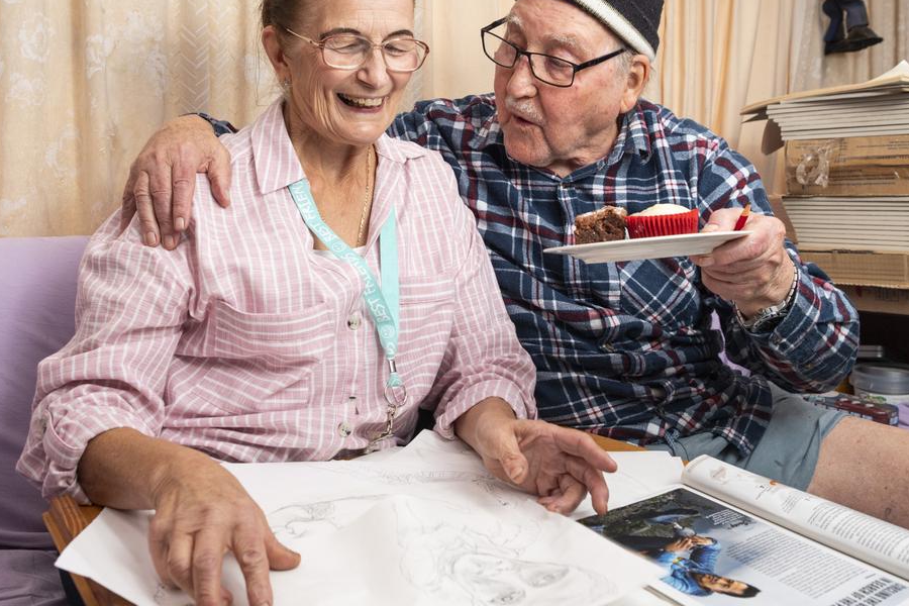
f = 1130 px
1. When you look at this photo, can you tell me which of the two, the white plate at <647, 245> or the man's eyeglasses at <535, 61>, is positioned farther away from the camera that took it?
man's eyeglasses
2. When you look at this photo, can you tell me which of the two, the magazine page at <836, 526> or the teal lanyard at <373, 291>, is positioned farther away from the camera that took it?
teal lanyard
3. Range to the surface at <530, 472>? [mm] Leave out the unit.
1009
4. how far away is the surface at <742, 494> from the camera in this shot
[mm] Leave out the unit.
991
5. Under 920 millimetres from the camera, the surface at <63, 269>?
no
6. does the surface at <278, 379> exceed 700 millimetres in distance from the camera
yes
